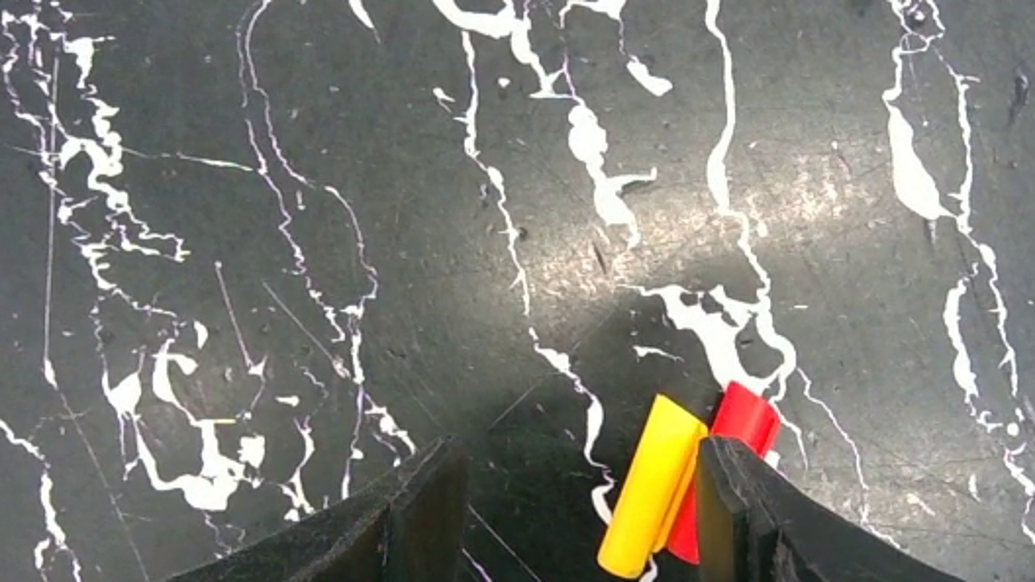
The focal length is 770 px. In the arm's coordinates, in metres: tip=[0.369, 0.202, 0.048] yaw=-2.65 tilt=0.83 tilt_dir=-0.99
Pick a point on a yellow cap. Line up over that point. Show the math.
Yellow cap: at (663, 465)
Spot straight below the gripper: (597, 427)
Error right in the picture: about 0.015 m
Error up in the picture: about -0.007 m
Picture right, in the arm's axes = (cos(yaw), sin(yaw)) = (cos(-2.65), sin(-2.65)) = (-0.882, -0.472)
Picture up, in the arm's axes = (-sin(yaw), cos(yaw)) = (0.472, -0.882)
Move = error right * picture right + error up * picture up = 0.015 * (-0.882, -0.472) + (-0.007) * (0.472, -0.882) = (-0.017, -0.001) m
Target = tip + move = (0.369, 0.202) + (-0.017, -0.001) = (0.352, 0.201) m
Length of the move = sqrt((-0.017)^2 + (-0.001)^2) = 0.017 m
Lined up already (within 0.02 m)? 0.017 < 0.02, so yes
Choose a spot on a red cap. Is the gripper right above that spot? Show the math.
Red cap: at (745, 416)
Spot straight below the gripper: (597, 427)
Error right in the picture: about 0.034 m
Error up in the picture: about 0.004 m
Picture right, in the arm's axes = (cos(yaw), sin(yaw)) = (cos(-2.65), sin(-2.65)) = (-0.882, -0.472)
Picture up, in the arm's axes = (-sin(yaw), cos(yaw)) = (0.472, -0.882)
Move = error right * picture right + error up * picture up = 0.034 * (-0.882, -0.472) + 0.004 * (0.472, -0.882) = (-0.028, -0.020) m
Target = tip + move = (0.369, 0.202) + (-0.028, -0.020) = (0.341, 0.182) m
Length of the move = sqrt((-0.028)^2 + (-0.020)^2) = 0.034 m
Lined up (within 0.02 m)? 0.034 >= 0.02, so no
